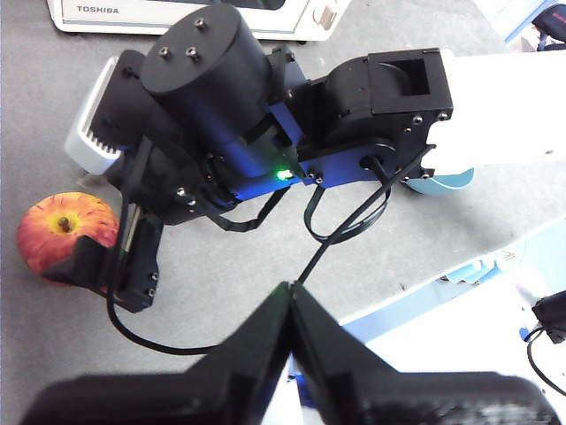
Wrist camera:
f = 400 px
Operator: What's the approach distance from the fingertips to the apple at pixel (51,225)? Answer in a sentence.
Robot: I'd say 17.9 cm.
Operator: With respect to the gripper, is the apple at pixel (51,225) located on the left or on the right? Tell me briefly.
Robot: From what I can see, left.
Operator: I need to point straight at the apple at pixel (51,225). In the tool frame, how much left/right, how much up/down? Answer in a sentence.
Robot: It's 18.2 cm to the left and 4.5 cm down in the gripper's frame.
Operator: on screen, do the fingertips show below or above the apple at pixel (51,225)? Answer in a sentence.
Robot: The fingertips appear below the apple at pixel (51,225) in the picture.
